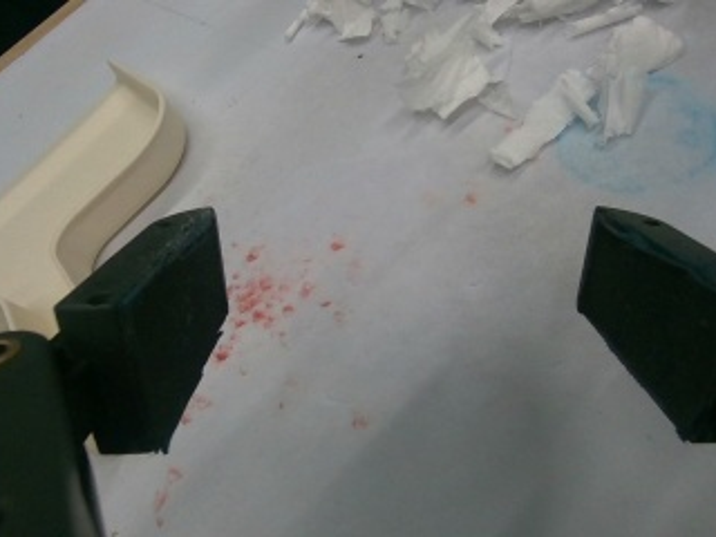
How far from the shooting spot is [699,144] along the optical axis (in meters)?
0.13

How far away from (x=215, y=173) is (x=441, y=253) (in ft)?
0.35

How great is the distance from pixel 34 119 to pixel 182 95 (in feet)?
0.37

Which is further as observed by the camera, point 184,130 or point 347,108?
point 184,130

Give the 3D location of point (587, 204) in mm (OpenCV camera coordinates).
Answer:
(65, -18, 135)

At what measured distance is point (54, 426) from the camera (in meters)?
0.05

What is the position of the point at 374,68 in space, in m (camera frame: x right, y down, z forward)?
(0.007, -0.083, 0.200)

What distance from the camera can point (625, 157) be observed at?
138 mm

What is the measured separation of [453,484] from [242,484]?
2.23 inches

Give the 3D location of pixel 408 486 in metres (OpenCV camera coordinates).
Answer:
(0.012, 0.052, 0.115)

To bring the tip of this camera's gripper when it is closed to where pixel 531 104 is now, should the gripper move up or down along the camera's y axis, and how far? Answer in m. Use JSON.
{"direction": "up", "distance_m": 0.050}

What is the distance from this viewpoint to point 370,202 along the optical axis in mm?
164

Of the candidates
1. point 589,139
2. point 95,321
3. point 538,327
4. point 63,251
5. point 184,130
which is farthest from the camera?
point 184,130

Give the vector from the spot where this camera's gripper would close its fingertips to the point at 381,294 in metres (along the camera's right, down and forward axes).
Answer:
(-0.002, 0.012, 0.037)

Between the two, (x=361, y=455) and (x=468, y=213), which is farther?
(x=468, y=213)

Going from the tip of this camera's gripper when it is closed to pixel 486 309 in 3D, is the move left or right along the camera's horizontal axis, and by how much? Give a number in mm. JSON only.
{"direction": "right", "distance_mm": 26}

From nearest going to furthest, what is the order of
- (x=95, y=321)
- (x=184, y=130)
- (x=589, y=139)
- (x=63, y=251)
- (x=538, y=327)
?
(x=95, y=321), (x=538, y=327), (x=589, y=139), (x=63, y=251), (x=184, y=130)

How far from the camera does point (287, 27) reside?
241 millimetres

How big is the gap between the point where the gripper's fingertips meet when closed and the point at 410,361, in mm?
38

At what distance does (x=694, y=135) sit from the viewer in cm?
13.3

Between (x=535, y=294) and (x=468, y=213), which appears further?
(x=468, y=213)

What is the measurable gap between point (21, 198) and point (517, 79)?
0.24 meters

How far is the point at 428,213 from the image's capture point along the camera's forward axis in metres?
0.15

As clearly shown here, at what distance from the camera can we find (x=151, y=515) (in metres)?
0.14

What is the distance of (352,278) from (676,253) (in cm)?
9.2

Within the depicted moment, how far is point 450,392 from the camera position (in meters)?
0.12

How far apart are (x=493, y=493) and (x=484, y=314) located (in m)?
0.04
